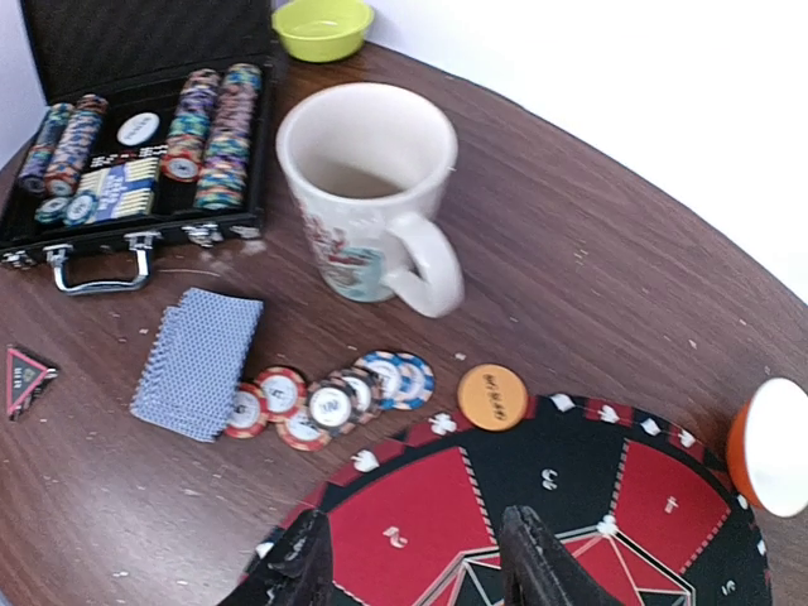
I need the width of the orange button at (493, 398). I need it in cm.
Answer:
5 cm
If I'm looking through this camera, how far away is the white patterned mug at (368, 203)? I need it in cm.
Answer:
20 cm
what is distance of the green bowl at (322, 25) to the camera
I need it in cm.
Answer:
44 cm
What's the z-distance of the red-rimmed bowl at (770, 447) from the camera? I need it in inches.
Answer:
11 in
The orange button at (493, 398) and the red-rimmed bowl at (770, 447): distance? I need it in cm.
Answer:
28 cm
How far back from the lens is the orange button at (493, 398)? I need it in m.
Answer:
0.30 m
